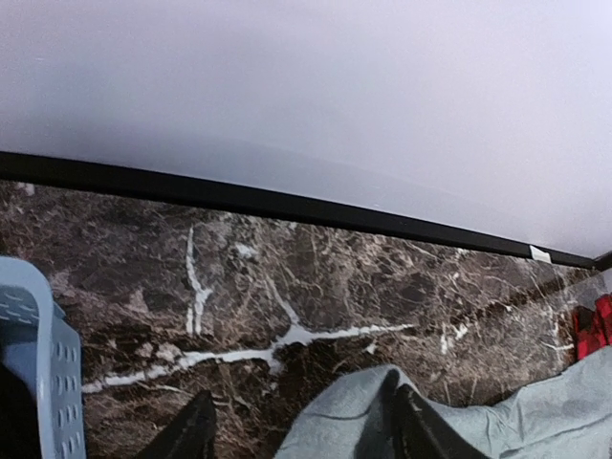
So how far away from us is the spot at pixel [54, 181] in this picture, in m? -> Approximately 0.197 metres.
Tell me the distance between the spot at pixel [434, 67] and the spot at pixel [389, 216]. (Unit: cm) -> Approximately 16.9 centimetres.
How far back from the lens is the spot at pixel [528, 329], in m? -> Approximately 0.309 metres.
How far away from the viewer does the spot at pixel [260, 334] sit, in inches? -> Approximately 7.9 inches.
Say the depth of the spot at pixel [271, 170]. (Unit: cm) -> Approximately 25.3 centimetres.
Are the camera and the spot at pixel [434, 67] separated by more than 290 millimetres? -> No.
